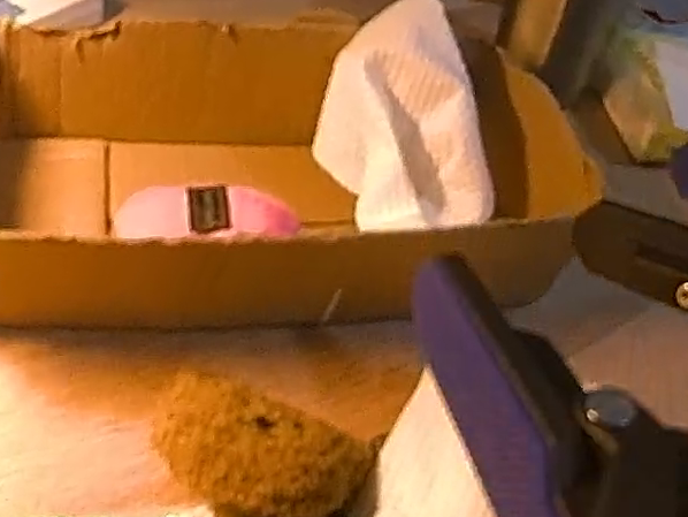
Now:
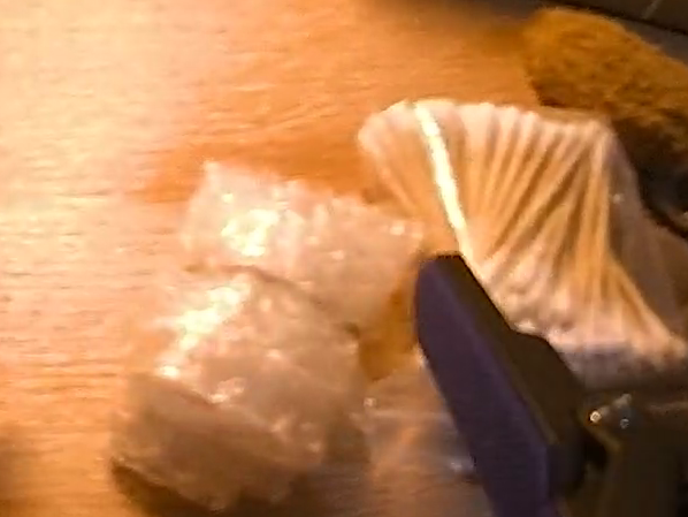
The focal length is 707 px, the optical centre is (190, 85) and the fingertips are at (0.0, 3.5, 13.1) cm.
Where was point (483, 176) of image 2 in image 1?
out of view
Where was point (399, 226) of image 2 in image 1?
out of view
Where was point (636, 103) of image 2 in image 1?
[234, 490]
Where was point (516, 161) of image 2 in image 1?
out of view
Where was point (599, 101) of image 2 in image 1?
[199, 490]
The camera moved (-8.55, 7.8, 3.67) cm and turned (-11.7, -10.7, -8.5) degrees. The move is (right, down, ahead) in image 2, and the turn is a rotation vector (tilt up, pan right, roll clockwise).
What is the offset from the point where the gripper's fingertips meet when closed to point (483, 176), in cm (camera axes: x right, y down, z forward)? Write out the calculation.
Same point in image 1: out of view, so can't triangulate
Depth by eye ≈ 15.0 cm
Right of the camera ≈ 6.7 cm
Down from the camera ≈ 2.1 cm
Offset = (right, down, depth) - fingertips = (6.7, 2.1, 15.0) - (0.0, 3.5, 13.1) = (6.7, -1.4, 1.9) cm
Between the fingers? no
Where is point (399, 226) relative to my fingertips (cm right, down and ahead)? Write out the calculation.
Same point in image 1: out of view, so can't triangulate
Depth by eye ≈ 14.0 cm
Right of the camera ≈ 4.3 cm
Down from the camera ≈ 2.9 cm
Offset = (right, down, depth) - fingertips = (4.3, 2.9, 14.0) - (0.0, 3.5, 13.1) = (4.3, -0.6, 0.9) cm
Between the fingers? maybe
